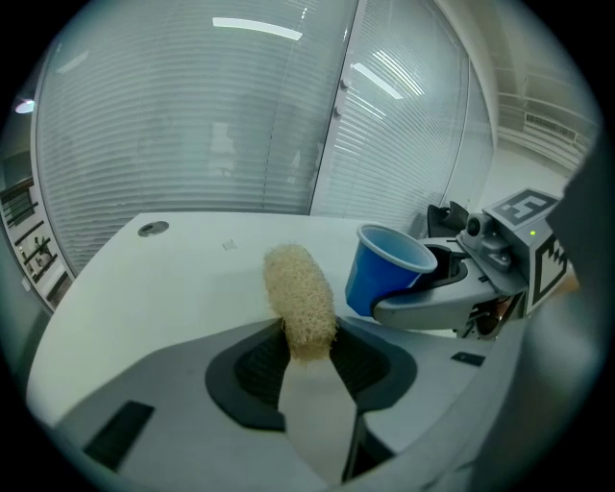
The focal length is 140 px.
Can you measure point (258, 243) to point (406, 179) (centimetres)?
roughly 74.5 centimetres
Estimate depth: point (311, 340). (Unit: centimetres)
It's about 8.3 centimetres away.
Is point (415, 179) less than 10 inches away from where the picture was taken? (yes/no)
no
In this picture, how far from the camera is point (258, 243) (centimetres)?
Looks like 24.9 centimetres.
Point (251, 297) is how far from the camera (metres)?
About 0.155 metres.
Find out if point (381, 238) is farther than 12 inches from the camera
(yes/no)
no
